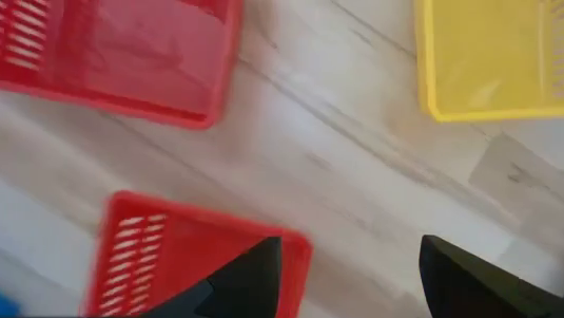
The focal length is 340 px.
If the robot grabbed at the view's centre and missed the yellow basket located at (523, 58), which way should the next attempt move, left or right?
Right.
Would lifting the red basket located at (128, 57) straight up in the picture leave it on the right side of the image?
No.
